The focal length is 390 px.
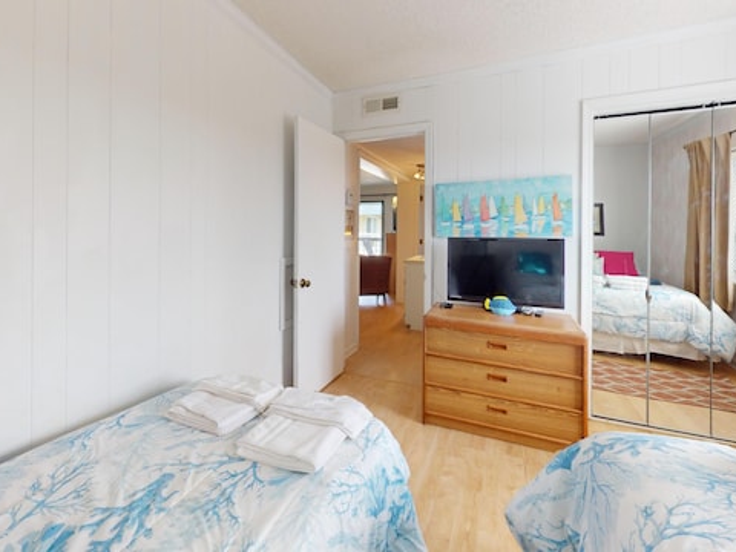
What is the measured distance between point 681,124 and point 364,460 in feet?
9.33

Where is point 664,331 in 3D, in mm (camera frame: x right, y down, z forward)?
(1939, 369, 2701)

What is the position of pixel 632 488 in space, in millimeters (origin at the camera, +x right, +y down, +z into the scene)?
(599, 486, 931)

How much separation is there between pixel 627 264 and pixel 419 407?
172cm

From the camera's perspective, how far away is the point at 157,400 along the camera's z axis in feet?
4.88

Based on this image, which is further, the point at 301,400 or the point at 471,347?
the point at 471,347

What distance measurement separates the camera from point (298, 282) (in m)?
2.65

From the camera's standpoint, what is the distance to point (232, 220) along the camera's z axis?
7.12ft

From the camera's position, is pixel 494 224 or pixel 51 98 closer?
pixel 51 98

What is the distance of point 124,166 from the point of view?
152cm

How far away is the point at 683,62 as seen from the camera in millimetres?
2503

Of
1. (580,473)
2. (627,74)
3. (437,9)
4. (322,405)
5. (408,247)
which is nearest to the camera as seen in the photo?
(580,473)

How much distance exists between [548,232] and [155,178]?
8.05 ft

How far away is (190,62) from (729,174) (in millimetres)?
3141

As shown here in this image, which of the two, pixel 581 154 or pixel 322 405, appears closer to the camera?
pixel 322 405

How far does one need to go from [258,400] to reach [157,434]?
1.14 feet

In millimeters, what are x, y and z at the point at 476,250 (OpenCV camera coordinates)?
(759, -181, 2821)

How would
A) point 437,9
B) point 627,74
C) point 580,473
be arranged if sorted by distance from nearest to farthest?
1. point 580,473
2. point 437,9
3. point 627,74

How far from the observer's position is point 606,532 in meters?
0.92

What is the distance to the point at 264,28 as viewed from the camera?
2308mm

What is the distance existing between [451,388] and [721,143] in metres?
2.20

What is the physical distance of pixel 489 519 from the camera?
1725mm

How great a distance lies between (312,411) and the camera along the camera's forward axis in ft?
4.34
